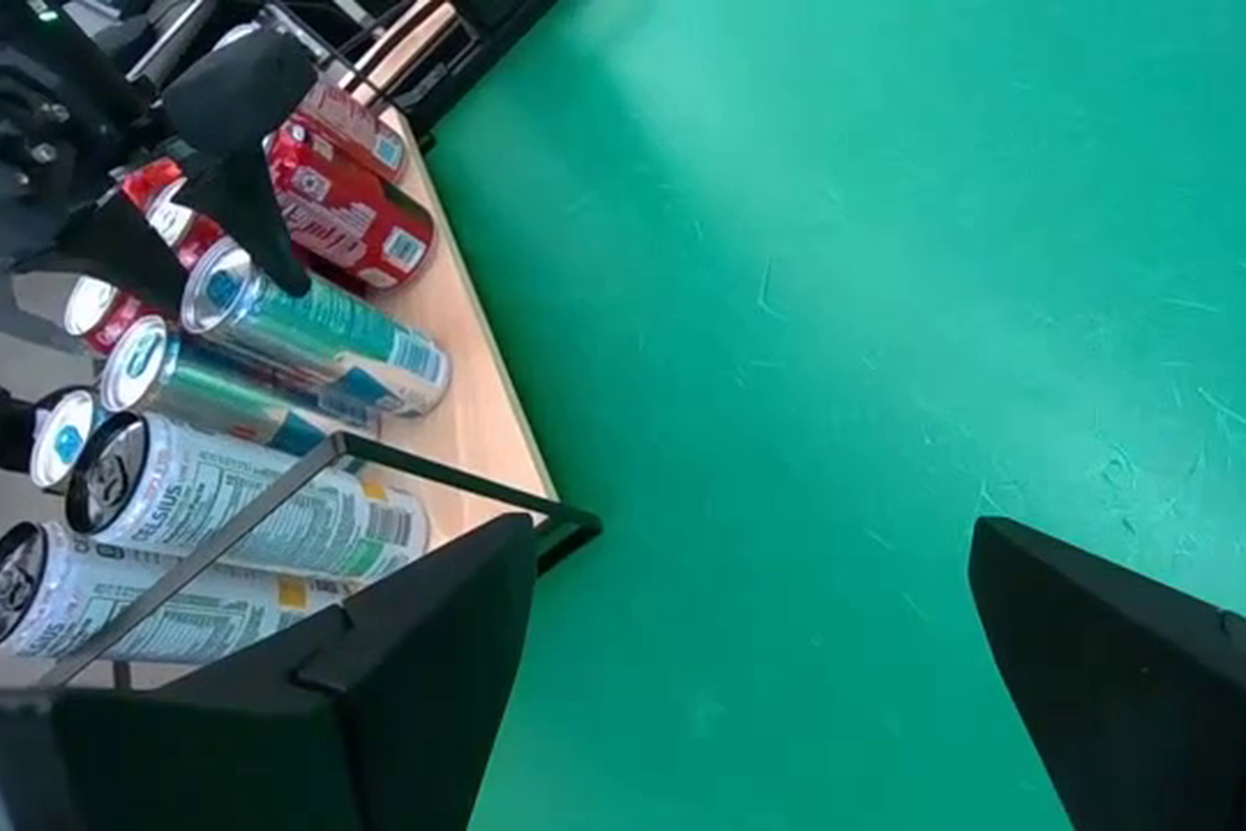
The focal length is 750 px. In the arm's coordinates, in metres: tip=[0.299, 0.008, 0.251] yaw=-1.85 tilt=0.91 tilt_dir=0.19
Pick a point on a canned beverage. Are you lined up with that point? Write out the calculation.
Canned beverage: at (321, 335)
Spot straight below the gripper: (1012, 680)
Gap right in the image ≈ -0.294 m
Gap up in the image ≈ 0.174 m
Image right, in the arm's axes = (cos(yaw), sin(yaw)) = (cos(-1.85), sin(-1.85)) = (-0.276, -0.961)
Image up, in the arm's axes = (-sin(yaw), cos(yaw)) = (0.961, -0.276)
Move = gap right × image right + gap up × image up = -0.294 × (-0.276, -0.961) + 0.174 × (0.961, -0.276) = (0.248, 0.235) m
Goal = tip + move = (0.299, 0.008) + (0.248, 0.235) = (0.547, 0.243) m
Length of the move = √(0.248² + 0.235²) = 0.342 m
Lined up (within 0.02 m)? 0.342 ≥ 0.02, so no
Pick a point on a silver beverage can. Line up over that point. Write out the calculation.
Silver beverage can: at (167, 377)
Spot straight below the gripper: (1012, 680)
Gap right in the image ≈ -0.335 m
Gap up in the image ≈ 0.137 m
Image right, in the arm's axes = (cos(yaw), sin(yaw)) = (cos(-1.85), sin(-1.85)) = (-0.276, -0.961)
Image up, in the arm's axes = (-sin(yaw), cos(yaw)) = (0.961, -0.276)
Move = gap right × image right + gap up × image up = -0.335 × (-0.276, -0.961) + 0.137 × (0.961, -0.276) = (0.224, 0.284) m
Goal = tip + move = (0.299, 0.008) + (0.224, 0.284) = (0.523, 0.292) m
Length of the move = √(0.224² + 0.284²) = 0.362 m
Lined up before moving (within 0.02 m)? 0.362 ≥ 0.02, so no
